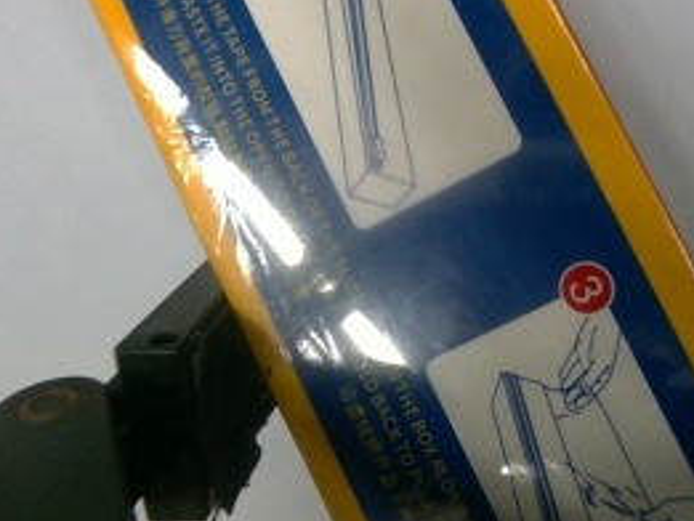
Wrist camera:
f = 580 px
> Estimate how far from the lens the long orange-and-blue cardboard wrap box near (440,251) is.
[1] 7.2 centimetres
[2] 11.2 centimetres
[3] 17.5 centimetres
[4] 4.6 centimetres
1
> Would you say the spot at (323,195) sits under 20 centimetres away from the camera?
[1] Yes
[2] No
1
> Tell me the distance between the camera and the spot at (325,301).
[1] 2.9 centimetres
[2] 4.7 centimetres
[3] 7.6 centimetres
3
